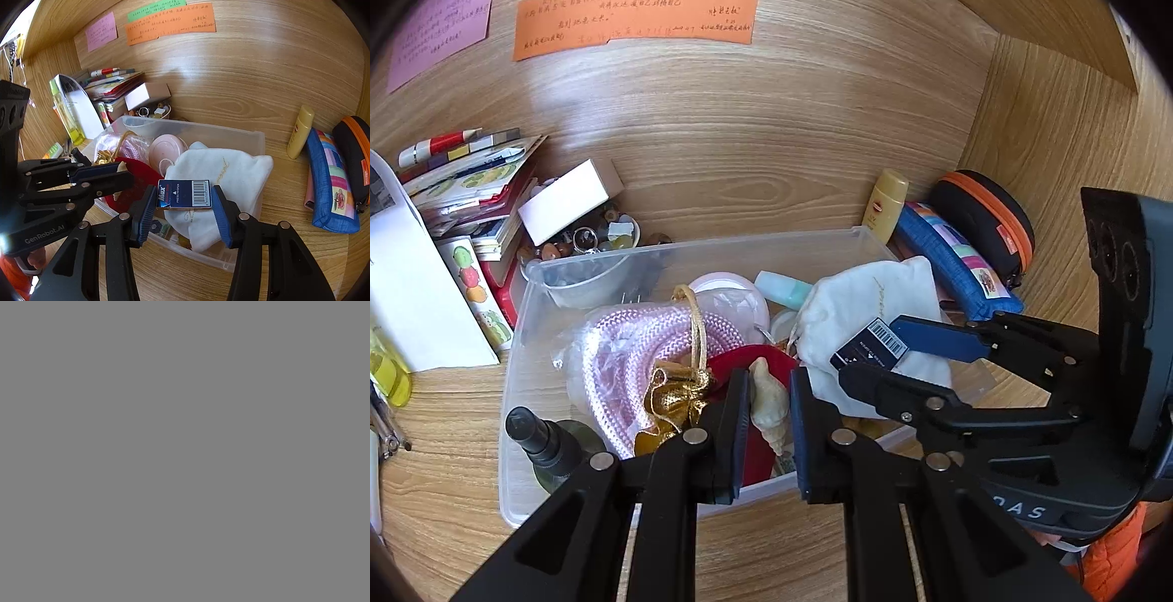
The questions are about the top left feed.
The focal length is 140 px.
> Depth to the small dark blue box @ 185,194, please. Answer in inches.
It's about 4.7 inches away.
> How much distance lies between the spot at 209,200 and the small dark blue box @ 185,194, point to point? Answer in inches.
Just about 0.8 inches.
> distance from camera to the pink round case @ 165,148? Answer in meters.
0.201 meters or so.
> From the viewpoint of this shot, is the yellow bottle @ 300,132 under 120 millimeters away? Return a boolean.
false
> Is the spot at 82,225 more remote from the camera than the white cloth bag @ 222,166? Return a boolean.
false
